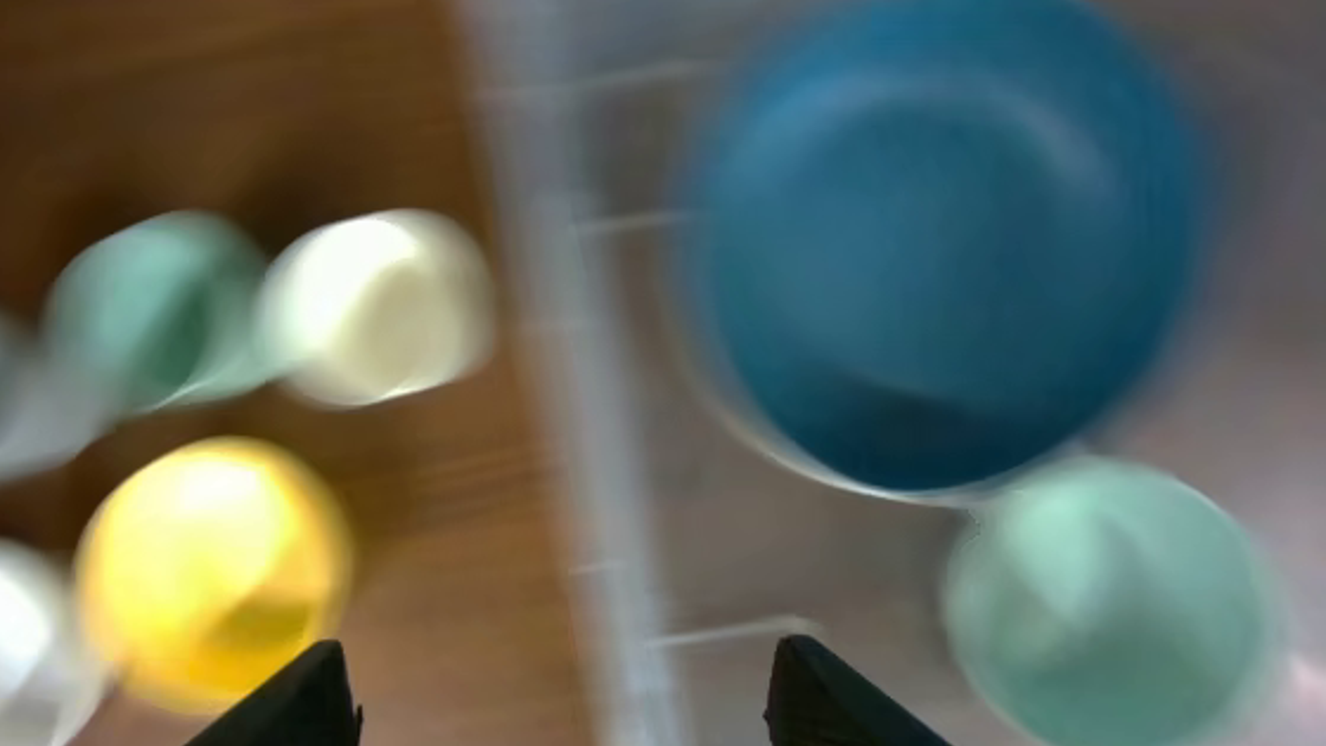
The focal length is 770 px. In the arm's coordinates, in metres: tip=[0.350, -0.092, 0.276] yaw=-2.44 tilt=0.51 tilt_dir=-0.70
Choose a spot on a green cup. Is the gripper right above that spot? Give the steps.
Green cup: at (1106, 590)
Where the gripper would land: (625, 502)
Error right in the picture ≈ 0.225 m
Error up in the picture ≈ -0.039 m
Picture right, in the arm's axes = (cos(yaw), sin(yaw)) = (cos(-2.44), sin(-2.44)) = (-0.764, -0.645)
Picture up, in the arm's axes = (-sin(yaw), cos(yaw)) = (0.645, -0.764)
Move = error right × picture right + error up × picture up = 0.225 × (-0.764, -0.645) + (-0.039) × (0.645, -0.764) = (-0.197, -0.115) m
Target = tip + move = (0.350, -0.092) + (-0.197, -0.115) = (0.153, -0.207) m
Length of the move = √((-0.197)² + (-0.115)²) = 0.228 m
Lined up (within 0.02 m)? 0.228 ≥ 0.02, so no
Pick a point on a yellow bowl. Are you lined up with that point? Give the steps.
Yellow bowl: at (214, 560)
Where the gripper would land: (625, 502)
Error right in the picture ≈ -0.211 m
Error up in the picture ≈ -0.033 m
Picture right, in the arm's axes = (cos(yaw), sin(yaw)) = (cos(-2.44), sin(-2.44)) = (-0.764, -0.645)
Picture up, in the arm's axes = (-sin(yaw), cos(yaw)) = (0.645, -0.764)
Move = error right × picture right + error up × picture up = -0.211 × (-0.764, -0.645) + (-0.033) × (0.645, -0.764) = (0.140, 0.161) m
Target = tip + move = (0.350, -0.092) + (0.140, 0.161) = (0.490, 0.069) m
Length of the move = √(0.140² + 0.161²) = 0.213 m
Lined up (within 0.02 m)? 0.213 ≥ 0.02, so no
